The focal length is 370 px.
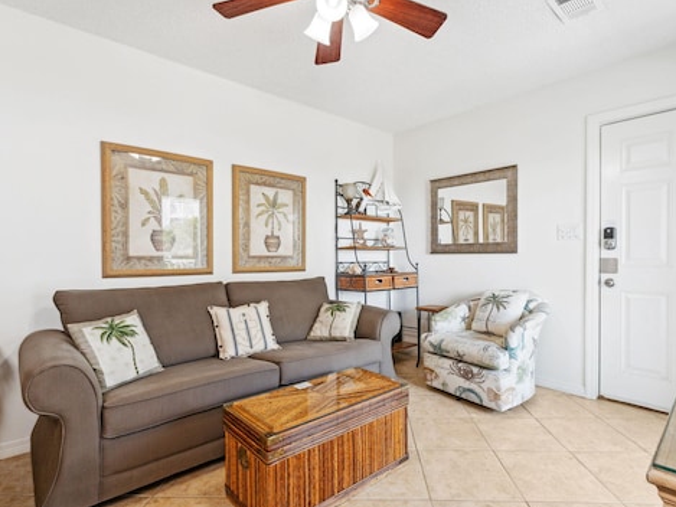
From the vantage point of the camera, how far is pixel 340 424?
1674mm

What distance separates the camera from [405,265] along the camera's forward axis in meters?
4.24

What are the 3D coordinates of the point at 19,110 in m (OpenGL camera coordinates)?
(-1.84, 0.83, -2.28)

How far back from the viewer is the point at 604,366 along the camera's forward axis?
9.00 ft

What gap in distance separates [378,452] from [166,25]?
9.08ft

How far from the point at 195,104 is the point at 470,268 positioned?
280cm

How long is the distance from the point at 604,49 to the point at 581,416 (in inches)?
99.7

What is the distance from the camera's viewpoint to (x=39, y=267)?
7.63ft

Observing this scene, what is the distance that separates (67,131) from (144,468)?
6.66 ft

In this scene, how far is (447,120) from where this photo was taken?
380 centimetres

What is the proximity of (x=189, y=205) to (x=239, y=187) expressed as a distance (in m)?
0.44

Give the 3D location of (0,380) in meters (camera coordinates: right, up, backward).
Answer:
(-1.91, -0.73, -2.22)

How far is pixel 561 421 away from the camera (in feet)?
7.92

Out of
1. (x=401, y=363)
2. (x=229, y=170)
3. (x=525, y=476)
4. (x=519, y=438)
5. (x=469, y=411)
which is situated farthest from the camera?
(x=401, y=363)

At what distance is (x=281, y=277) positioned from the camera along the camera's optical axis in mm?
3454

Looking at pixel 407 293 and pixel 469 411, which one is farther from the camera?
pixel 407 293

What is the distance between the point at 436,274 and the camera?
12.8 feet

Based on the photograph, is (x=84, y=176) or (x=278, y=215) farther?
(x=278, y=215)

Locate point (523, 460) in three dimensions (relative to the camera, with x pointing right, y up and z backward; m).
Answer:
(1.03, -1.14, -1.98)

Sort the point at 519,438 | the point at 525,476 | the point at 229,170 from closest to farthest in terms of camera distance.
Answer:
the point at 525,476 → the point at 519,438 → the point at 229,170

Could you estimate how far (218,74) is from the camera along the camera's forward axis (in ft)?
9.82

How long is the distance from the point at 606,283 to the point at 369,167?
8.25ft

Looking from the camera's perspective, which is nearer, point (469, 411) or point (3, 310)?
point (3, 310)
